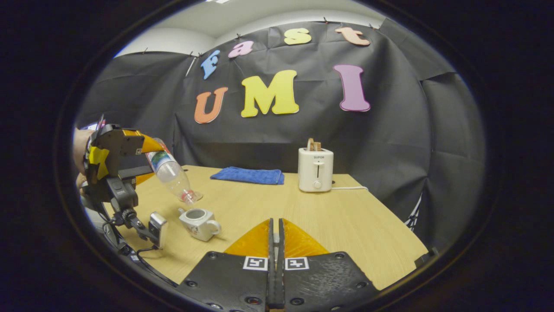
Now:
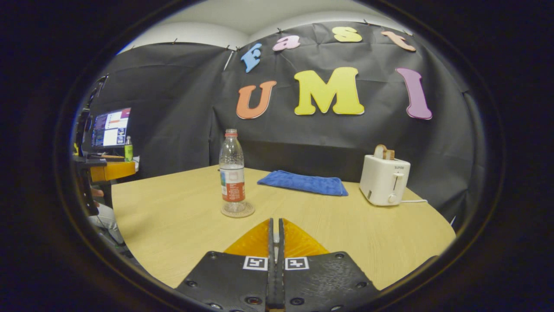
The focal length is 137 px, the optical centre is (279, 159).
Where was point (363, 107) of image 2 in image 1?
[298, 106]
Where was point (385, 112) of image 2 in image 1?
[318, 108]
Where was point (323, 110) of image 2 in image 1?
[264, 111]
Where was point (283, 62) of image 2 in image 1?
[235, 69]
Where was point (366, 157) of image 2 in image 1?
[299, 150]
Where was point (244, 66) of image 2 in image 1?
[203, 73]
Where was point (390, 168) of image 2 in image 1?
[310, 158]
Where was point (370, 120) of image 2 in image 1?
[304, 117]
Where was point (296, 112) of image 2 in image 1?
[242, 114]
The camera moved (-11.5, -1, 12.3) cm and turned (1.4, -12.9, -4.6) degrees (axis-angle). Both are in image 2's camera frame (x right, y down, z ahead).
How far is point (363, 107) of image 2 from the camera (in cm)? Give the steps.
Same point in image 1: (298, 106)
Lens distortion: too large to triangulate
Estimated depth ≈ 49.9 cm
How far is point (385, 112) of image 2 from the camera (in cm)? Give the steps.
Same point in image 1: (318, 108)
Lens distortion: too large to triangulate
Estimated depth ≈ 43.4 cm
